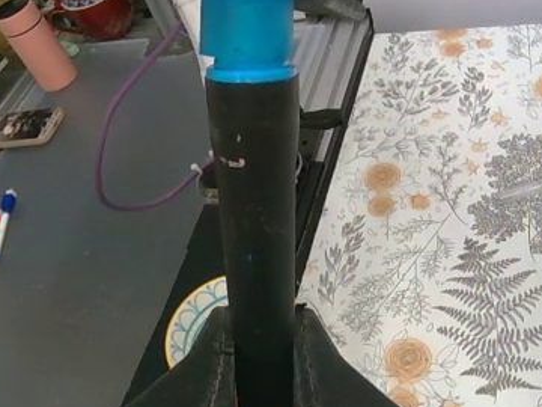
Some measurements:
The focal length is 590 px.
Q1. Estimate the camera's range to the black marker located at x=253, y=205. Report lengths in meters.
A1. Roughly 0.10 meters.

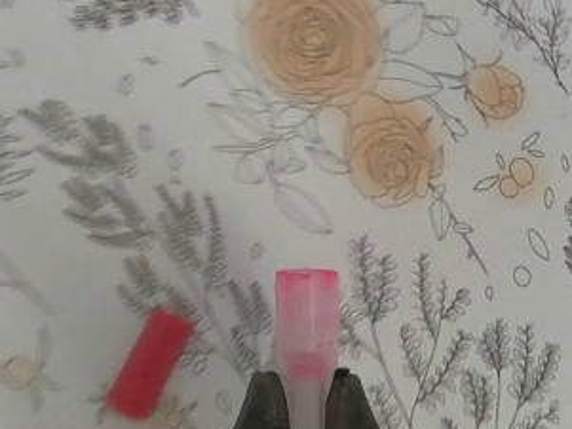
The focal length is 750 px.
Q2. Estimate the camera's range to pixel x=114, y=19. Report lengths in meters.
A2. Roughly 0.22 meters.

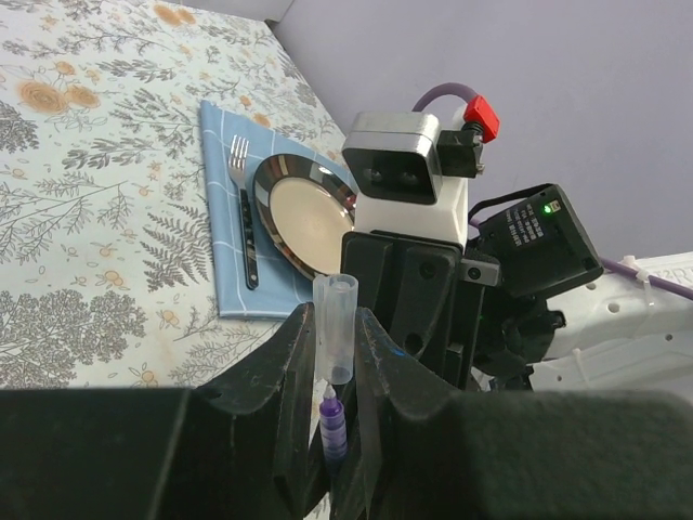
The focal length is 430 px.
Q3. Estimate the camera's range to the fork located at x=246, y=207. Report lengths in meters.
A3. Roughly 0.52 meters.

